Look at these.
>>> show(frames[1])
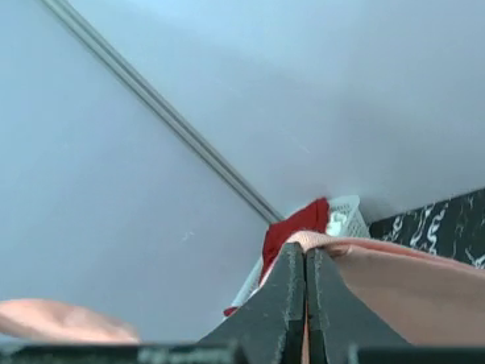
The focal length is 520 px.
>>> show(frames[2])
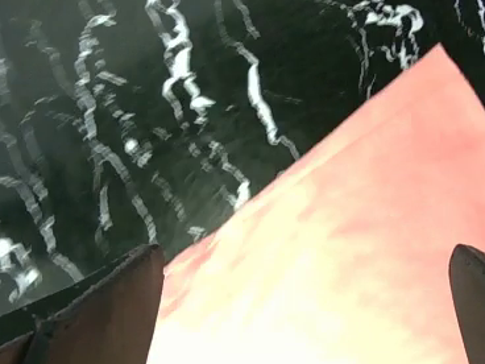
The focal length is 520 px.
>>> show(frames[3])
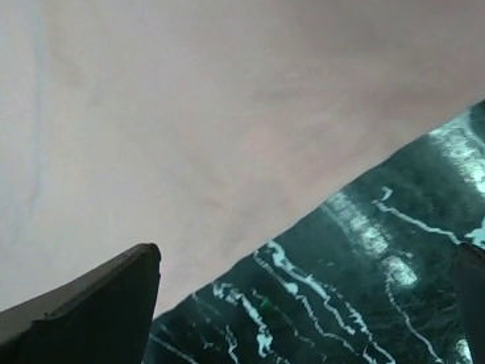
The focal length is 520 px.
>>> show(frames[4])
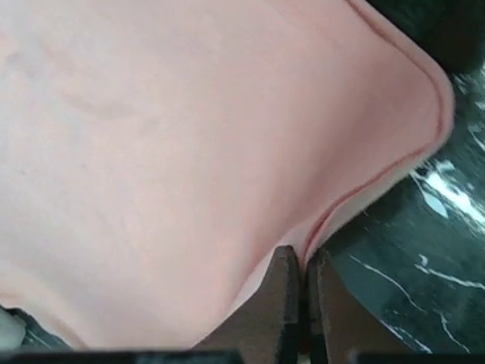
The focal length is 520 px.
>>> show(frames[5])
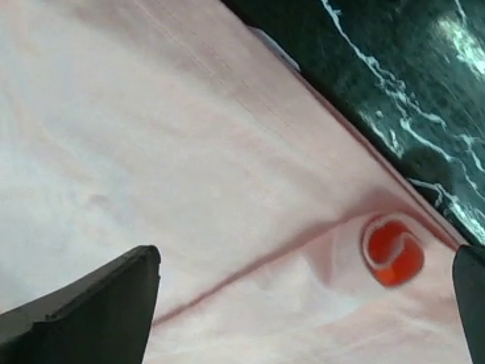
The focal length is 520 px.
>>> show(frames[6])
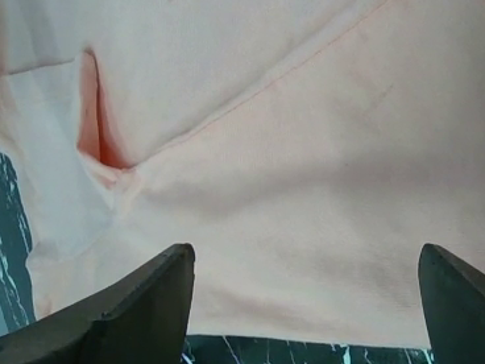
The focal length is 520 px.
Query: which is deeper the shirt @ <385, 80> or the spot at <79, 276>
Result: The spot at <79, 276>
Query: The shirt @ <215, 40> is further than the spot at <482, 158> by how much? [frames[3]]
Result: 1.3 inches
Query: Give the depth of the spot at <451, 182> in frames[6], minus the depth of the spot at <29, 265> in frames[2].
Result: -8.9 inches
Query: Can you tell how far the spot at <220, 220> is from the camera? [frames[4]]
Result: 12.6 inches
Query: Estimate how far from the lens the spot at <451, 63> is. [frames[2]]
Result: 10.8 inches
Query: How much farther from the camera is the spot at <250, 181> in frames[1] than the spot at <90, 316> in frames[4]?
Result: 27.1 inches
